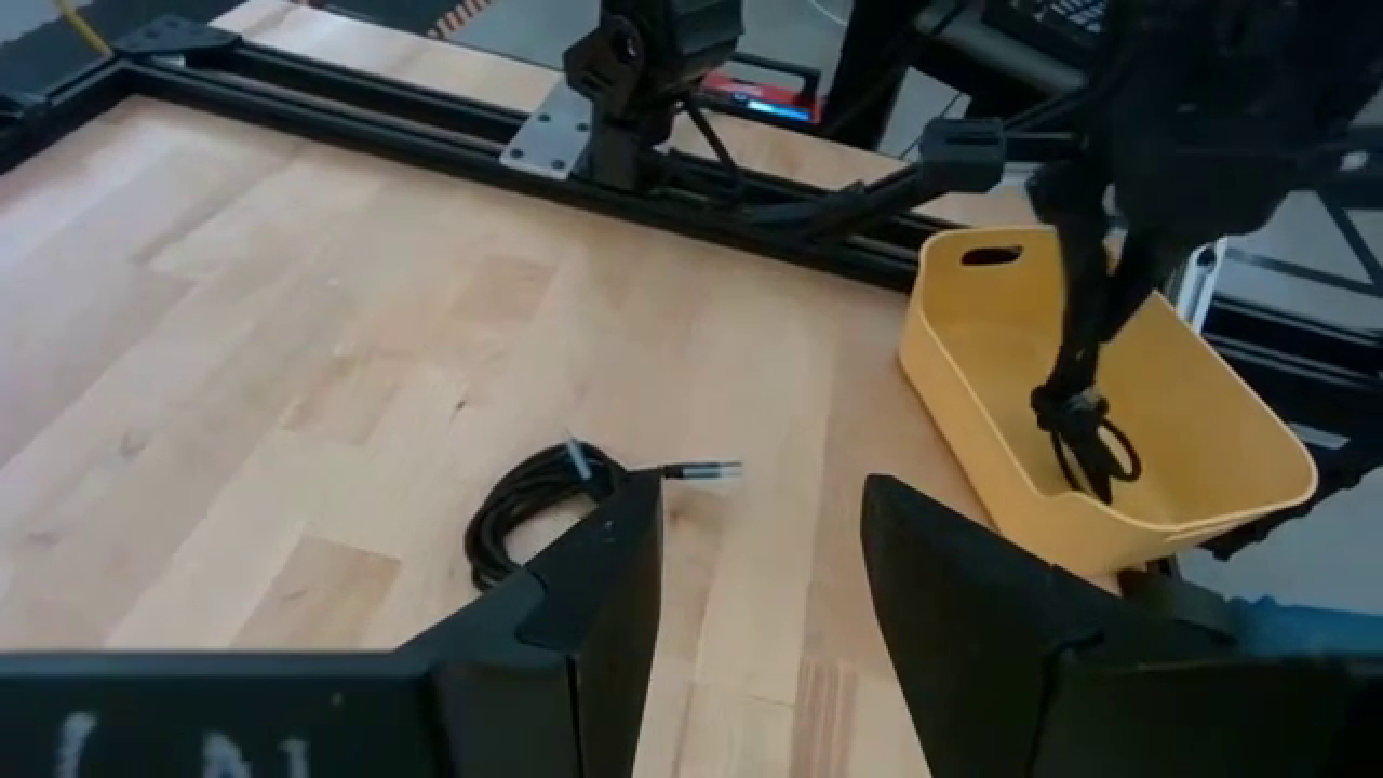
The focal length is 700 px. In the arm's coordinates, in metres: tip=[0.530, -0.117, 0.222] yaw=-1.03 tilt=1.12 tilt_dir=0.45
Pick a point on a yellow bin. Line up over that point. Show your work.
Yellow bin: pixel (1226, 461)
Spot straight below the gripper: below the image
Offset right in the image ≈ 0.304 m
Offset up in the image ≈ 0.168 m
Image right, in the arm's axes = (cos(yaw), sin(yaw)) = (cos(-1.03), sin(-1.03)) = (0.515, -0.857)
Image up, in the arm's axes = (-sin(yaw), cos(yaw)) = (0.857, 0.515)
Move = offset right * image right + offset up * image up = 0.304 * (0.515, -0.857) + 0.168 * (0.857, 0.515) = (0.301, -0.174) m
Goal = tip + move = (0.530, -0.117) + (0.301, -0.174) = (0.831, -0.291) m
Length of the move = sqrt(0.301^2 + (-0.174)^2) = 0.348 m
Lined up to begin with (within 0.02 m)? 0.348 >= 0.02, so no
